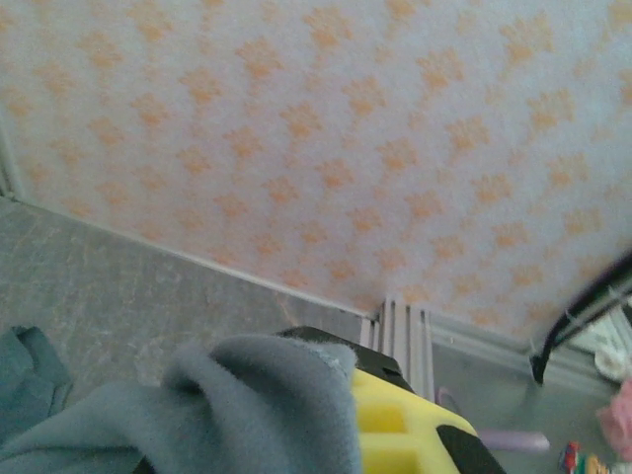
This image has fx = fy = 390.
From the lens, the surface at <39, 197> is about 28.1 inches away.
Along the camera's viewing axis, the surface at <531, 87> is 17.8 inches out.
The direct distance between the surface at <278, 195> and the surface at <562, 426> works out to 23.8 inches.
